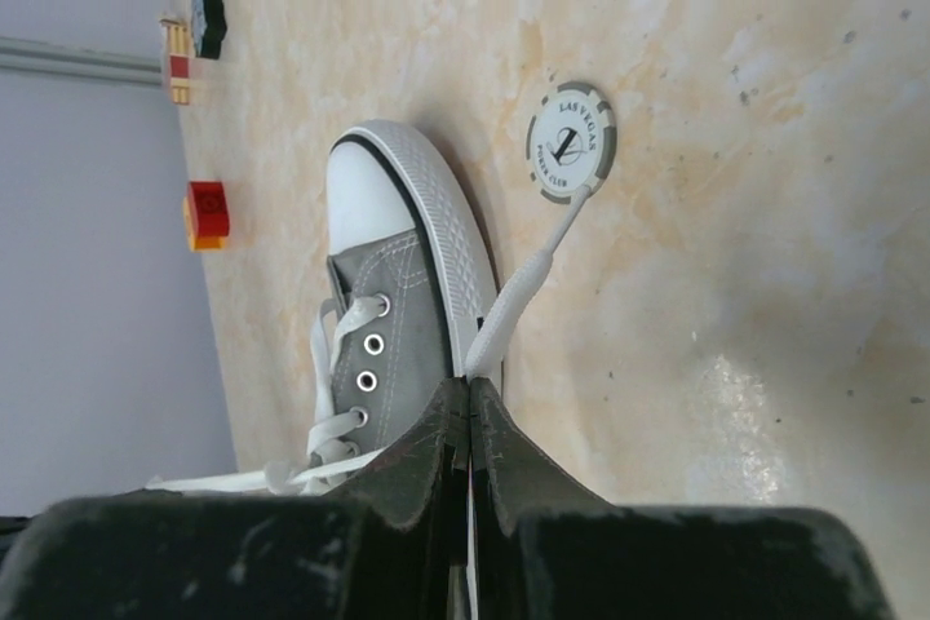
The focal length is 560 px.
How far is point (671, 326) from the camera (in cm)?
16.7
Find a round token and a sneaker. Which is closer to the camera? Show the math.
Round token: pixel (572, 125), depth ≈ 18.5 cm
Sneaker: pixel (408, 265), depth ≈ 22.2 cm
Comparison: 18.5 < 22.2
Closer: round token
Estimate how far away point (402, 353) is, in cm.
22.6
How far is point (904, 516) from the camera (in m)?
0.123
